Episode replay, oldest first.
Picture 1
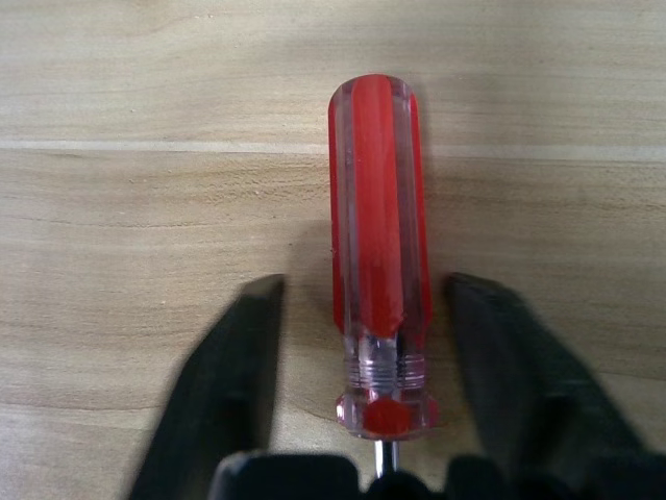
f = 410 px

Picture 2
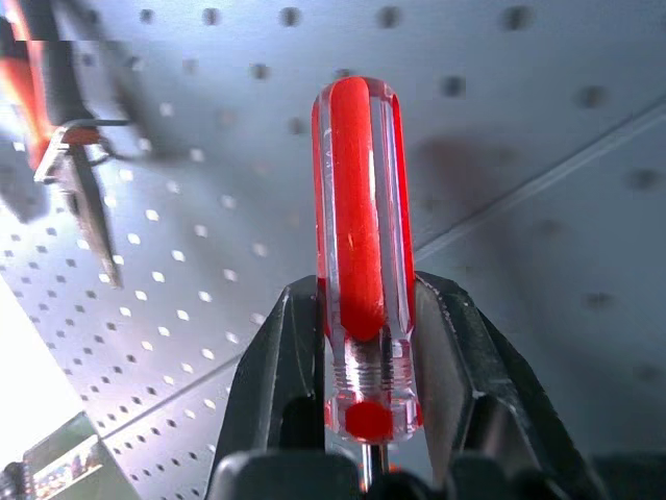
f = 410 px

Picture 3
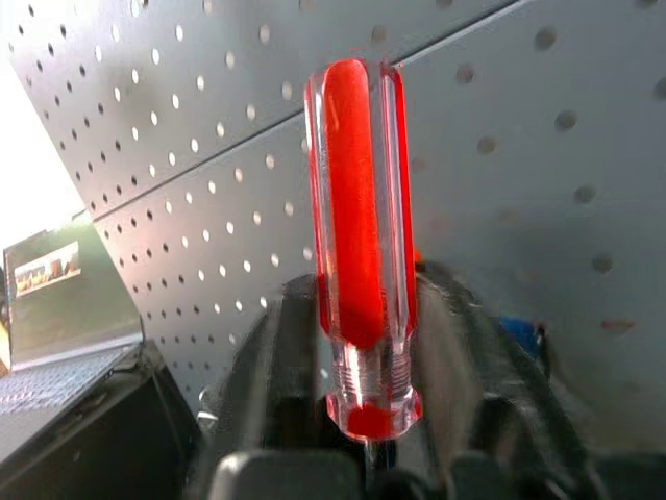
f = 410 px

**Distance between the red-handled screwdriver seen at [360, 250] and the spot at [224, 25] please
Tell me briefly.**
approx 15.1 cm

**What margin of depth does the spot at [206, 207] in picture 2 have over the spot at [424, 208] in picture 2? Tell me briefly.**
I'd say 3.9 cm.

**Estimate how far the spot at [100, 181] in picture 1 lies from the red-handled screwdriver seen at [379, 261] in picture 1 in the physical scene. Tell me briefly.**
~9.5 cm

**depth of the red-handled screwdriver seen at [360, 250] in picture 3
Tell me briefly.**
9.1 cm, roughly.

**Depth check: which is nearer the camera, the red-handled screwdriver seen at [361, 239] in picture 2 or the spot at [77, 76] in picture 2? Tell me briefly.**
I'd say the red-handled screwdriver seen at [361, 239] in picture 2.

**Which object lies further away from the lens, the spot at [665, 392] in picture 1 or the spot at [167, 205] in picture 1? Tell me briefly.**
The spot at [167, 205] in picture 1 is further.

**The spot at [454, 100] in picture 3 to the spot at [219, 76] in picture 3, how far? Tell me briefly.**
About 11.7 cm.

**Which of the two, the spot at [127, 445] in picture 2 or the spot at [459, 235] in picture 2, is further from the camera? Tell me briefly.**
The spot at [127, 445] in picture 2, I'd say.

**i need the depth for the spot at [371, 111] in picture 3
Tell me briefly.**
It's about 9.0 cm away.

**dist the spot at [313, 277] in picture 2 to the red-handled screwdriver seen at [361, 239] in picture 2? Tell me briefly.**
Just about 1.6 cm.

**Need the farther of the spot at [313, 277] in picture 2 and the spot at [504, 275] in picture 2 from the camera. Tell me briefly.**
Farther: the spot at [504, 275] in picture 2

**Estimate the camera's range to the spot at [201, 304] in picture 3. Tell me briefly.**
Estimated at 28.0 cm.

